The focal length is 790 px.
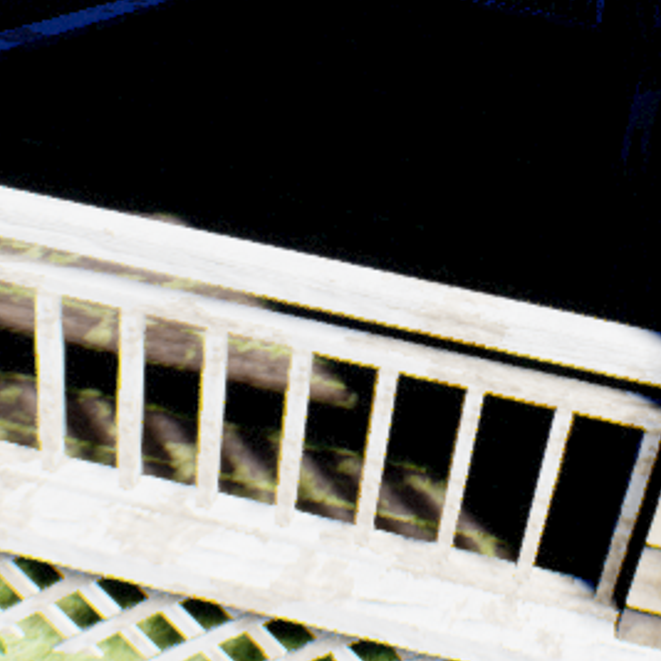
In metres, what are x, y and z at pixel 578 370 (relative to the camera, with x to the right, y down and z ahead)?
(1.21, 0.19, 3.81)

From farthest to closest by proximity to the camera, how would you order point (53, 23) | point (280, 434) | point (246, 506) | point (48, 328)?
point (53, 23), point (280, 434), point (246, 506), point (48, 328)

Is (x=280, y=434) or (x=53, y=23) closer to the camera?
(x=280, y=434)

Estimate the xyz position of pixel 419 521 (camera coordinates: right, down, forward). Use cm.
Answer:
(35, 65, 304)

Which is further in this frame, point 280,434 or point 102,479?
point 280,434

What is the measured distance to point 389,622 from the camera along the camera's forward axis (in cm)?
264

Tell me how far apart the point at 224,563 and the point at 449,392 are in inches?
49.5

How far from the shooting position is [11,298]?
13.2ft

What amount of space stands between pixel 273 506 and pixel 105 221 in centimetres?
110

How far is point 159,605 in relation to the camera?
3.20 metres

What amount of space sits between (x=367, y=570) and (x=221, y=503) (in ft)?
1.73

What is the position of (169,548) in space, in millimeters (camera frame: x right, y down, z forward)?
(-448, 628, 2823)

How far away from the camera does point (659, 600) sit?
2.44 m

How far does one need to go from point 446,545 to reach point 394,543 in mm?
189

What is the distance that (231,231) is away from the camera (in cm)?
468

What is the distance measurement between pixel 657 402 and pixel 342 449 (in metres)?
1.40

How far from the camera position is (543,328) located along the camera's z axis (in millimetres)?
2134

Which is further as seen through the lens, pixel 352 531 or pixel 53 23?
pixel 53 23

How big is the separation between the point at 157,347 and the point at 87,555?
1103 millimetres

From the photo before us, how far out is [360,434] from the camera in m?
3.39

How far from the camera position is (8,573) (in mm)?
3359

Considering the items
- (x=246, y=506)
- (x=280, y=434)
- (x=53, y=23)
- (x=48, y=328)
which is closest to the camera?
(x=48, y=328)

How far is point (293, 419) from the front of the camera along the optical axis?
2593 mm
